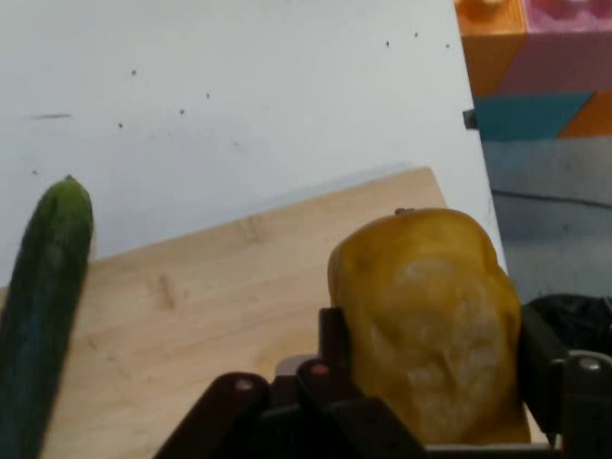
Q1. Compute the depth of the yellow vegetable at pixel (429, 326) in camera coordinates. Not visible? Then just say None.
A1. 15.7 centimetres

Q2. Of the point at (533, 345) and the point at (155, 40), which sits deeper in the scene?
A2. the point at (155, 40)

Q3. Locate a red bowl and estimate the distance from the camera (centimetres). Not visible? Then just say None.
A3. None

